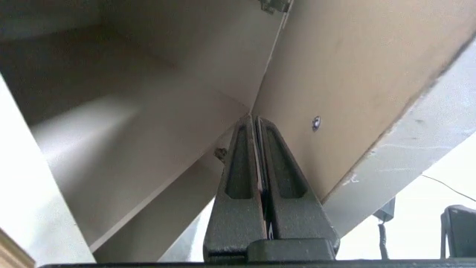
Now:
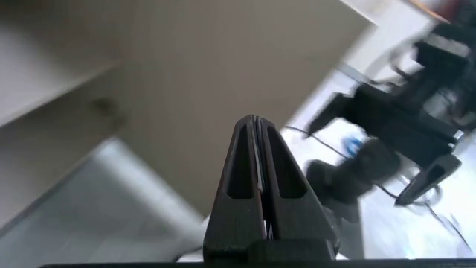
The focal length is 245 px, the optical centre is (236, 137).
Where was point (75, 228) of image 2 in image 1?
out of view
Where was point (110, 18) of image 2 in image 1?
[238, 69]
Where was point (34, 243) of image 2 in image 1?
out of view
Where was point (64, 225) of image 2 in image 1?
out of view
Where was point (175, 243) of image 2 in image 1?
out of view
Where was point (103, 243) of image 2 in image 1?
out of view
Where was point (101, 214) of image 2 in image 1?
out of view
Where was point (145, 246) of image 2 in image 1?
out of view
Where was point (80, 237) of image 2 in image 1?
out of view
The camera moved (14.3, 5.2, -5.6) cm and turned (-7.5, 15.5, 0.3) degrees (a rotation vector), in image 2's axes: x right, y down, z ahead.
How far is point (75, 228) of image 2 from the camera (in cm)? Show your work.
In image 1: out of view, so can't triangulate
Depth ~ 66.3 cm
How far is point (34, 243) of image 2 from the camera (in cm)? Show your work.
In image 1: out of view, so can't triangulate
Depth ~ 59.9 cm
